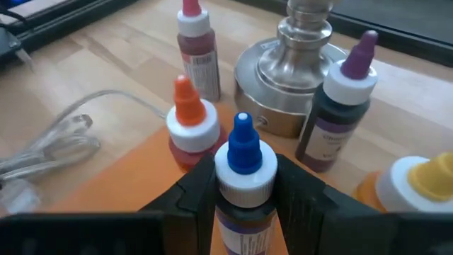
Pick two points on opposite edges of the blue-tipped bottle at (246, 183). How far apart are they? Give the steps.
Physical size: about 2.1 cm
Opposite edges: (219, 183), (272, 183)
Size in pixels = 272 - 219 = 53 px
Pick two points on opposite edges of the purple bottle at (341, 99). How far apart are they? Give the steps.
Physical size: about 3.3 cm
Opposite edges: (319, 85), (364, 113)
Size in pixels = sqrt((364 - 319)^2 + (113 - 85)^2) = 53 px
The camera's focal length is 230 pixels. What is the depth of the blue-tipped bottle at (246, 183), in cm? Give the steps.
Depth = focal length * physical size / size in pixels = 230 * 2.1 / 53 = 9.1 cm
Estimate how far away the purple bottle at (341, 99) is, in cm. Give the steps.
Depth = focal length * physical size / size in pixels = 230 * 3.3 / 53 = 14.3 cm
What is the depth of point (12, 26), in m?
0.345
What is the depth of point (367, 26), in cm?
30.4
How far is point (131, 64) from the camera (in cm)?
31.2
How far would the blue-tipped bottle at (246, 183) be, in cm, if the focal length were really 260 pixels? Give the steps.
Depth = focal length * physical size / size in pixels = 260 * 2.1 / 53 = 10.3 cm
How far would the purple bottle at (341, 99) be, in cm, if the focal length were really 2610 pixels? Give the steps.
Depth = focal length * physical size / size in pixels = 2610 * 3.3 / 53 = 162.5 cm
